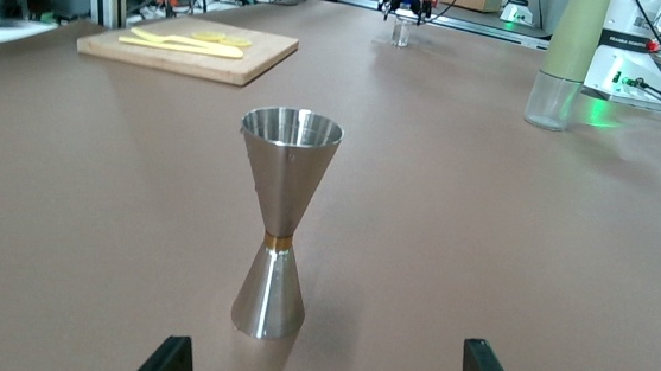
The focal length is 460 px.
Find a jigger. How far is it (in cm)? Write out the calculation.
Pixel: (272, 298)
Edge pixels: (280, 337), (293, 110)
Apparent size = √((293 - 280)² + (337 - 110)²) = 227 px
True size ≈ 12.2 cm
Distance from the camera = focal length × true size / apparent size = 460 × 12.2 / 227 = 24.7 cm
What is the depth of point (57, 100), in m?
0.475
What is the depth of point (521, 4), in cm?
279.2
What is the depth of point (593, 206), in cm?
49.1
